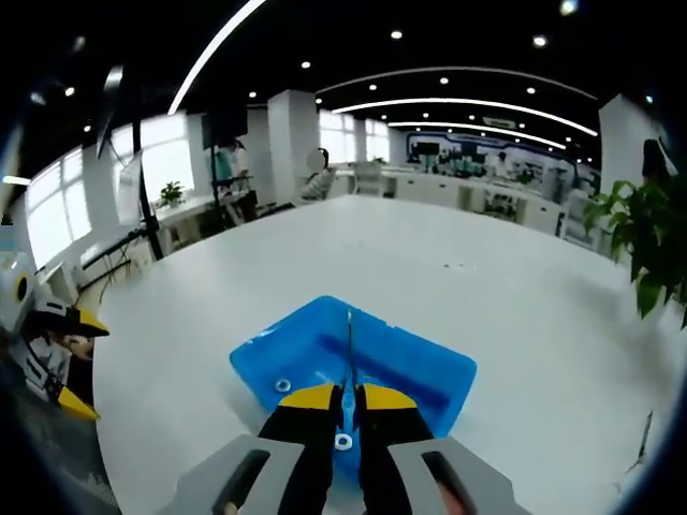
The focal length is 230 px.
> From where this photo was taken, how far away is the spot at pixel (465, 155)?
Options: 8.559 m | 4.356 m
4.356 m
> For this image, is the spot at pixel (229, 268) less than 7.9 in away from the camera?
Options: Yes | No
No
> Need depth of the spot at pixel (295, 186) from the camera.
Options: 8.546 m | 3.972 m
3.972 m
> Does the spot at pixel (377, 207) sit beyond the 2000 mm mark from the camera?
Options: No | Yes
No
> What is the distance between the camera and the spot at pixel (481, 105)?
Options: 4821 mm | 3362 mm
3362 mm
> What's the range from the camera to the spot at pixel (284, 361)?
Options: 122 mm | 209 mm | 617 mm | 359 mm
209 mm
